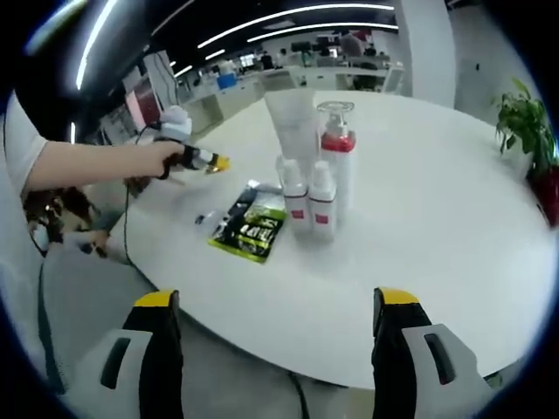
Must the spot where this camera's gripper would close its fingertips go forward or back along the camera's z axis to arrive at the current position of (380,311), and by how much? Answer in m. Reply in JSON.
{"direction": "back", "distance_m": 0.054}

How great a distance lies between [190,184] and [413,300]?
50.9 centimetres

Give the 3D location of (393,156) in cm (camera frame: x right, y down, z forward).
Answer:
(26.7, -12.3, 34.8)

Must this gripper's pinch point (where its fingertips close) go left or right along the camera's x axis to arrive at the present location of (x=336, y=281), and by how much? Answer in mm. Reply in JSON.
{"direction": "right", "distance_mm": 63}

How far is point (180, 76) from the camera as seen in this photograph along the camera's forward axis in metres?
3.46

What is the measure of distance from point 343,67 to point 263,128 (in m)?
3.00

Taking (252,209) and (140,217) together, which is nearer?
(252,209)

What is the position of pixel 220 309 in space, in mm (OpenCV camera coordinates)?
(-74, 132, 214)

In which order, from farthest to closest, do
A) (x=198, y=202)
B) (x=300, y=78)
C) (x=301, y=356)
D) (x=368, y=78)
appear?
1. (x=368, y=78)
2. (x=300, y=78)
3. (x=198, y=202)
4. (x=301, y=356)

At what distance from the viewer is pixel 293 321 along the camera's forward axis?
18.6 centimetres

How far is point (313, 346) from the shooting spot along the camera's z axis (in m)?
0.16

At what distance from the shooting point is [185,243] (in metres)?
0.31

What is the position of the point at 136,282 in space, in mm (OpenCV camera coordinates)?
(-276, 142, 269)

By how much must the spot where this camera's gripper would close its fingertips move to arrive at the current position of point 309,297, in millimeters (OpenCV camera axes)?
(29, 49, 76)

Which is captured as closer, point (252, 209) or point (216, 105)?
point (252, 209)

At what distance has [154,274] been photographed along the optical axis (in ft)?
0.91

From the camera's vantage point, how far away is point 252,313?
20.3 cm

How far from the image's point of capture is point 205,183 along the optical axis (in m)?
0.44

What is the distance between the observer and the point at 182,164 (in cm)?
35.4

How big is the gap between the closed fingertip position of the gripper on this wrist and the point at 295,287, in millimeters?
98

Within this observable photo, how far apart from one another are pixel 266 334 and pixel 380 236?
0.20m

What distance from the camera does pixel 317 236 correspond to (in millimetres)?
252

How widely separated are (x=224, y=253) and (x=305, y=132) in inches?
8.29

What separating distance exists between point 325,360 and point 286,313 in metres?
0.08

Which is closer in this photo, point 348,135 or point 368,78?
point 348,135

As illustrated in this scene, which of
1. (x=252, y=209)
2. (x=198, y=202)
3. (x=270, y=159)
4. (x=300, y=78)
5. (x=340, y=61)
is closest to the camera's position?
(x=252, y=209)

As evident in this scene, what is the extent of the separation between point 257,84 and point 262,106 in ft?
5.66
